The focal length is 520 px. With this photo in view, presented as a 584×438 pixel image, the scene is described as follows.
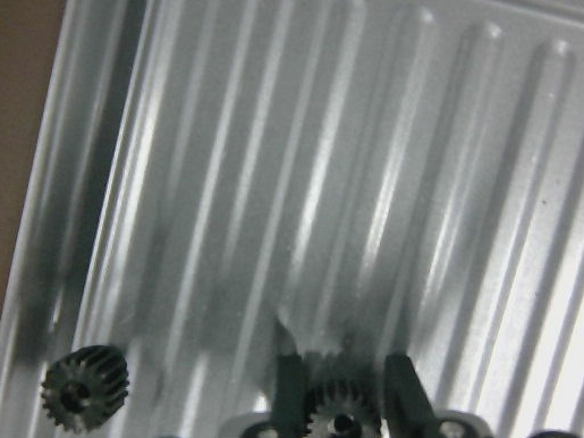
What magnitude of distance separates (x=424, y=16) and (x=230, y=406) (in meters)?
0.124

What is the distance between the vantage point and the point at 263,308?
153 mm

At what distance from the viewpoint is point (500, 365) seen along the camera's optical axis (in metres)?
0.151

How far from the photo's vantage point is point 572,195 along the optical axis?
5.69 inches

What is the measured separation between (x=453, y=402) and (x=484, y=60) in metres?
0.098

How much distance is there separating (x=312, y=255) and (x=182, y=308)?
0.041 meters

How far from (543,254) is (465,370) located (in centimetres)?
4.0

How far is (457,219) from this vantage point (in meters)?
0.147

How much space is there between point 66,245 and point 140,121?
0.042 metres

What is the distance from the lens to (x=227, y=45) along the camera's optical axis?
0.145 m

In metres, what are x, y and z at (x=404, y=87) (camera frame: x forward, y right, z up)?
(0.144, 0.031, 0.037)

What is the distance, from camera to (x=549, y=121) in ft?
0.467

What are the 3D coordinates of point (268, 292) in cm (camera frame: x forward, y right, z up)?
(15.3, -0.7, -2.1)

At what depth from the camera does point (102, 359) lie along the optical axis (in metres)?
0.149

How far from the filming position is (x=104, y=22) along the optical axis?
143mm

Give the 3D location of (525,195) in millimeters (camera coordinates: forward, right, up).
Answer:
(145, 66, 7)

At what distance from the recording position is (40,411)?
0.524 ft
